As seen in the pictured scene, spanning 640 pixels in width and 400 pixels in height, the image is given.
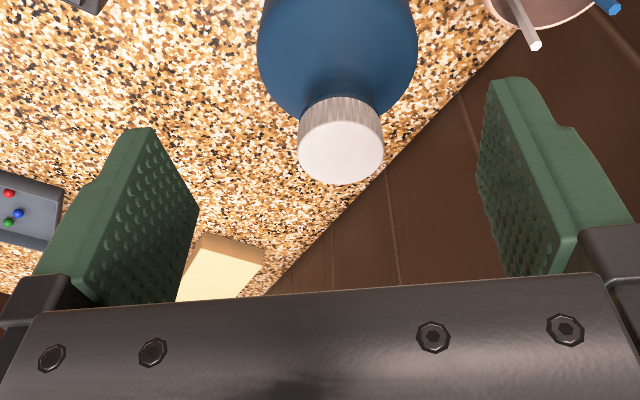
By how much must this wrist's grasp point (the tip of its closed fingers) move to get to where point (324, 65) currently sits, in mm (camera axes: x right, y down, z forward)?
(1, -45, 57)

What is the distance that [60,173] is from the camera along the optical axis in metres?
0.499

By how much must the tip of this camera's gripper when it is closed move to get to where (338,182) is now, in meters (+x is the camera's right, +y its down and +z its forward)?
(0.007, 0.007, 0.055)

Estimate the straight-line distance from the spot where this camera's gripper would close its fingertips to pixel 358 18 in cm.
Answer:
8.8

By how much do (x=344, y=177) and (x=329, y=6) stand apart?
0.076 meters

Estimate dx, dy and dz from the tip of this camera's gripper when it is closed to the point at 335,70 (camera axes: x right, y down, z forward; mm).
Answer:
(6, -43, 55)

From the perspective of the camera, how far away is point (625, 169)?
0.241m

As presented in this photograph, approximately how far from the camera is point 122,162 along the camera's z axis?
113 mm

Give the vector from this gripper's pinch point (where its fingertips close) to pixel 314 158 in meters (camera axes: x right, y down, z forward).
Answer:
(-0.003, -0.003, 0.044)

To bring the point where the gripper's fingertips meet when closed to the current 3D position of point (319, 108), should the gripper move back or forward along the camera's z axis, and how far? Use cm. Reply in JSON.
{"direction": "forward", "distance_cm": 3.9}

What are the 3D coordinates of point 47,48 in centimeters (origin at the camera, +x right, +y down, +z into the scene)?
(-24.3, -13.5, 37.7)

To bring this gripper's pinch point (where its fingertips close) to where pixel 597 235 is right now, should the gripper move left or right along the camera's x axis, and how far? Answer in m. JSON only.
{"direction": "right", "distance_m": 0.047}

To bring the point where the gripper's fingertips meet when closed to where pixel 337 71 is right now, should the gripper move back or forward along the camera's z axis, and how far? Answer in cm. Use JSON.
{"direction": "forward", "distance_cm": 5.5}

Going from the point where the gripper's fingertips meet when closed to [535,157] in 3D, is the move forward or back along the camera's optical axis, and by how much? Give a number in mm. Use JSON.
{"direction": "back", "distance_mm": 41}

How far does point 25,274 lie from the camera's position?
675 mm

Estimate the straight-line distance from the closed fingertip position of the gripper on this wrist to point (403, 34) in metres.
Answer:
0.100

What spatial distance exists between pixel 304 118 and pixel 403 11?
7.4cm

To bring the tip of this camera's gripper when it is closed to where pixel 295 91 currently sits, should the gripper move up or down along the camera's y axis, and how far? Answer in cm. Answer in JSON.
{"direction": "up", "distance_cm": 3.7}

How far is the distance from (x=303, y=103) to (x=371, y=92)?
0.032 m

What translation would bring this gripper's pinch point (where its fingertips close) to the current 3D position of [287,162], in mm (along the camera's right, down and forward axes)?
(-38, -29, 353)
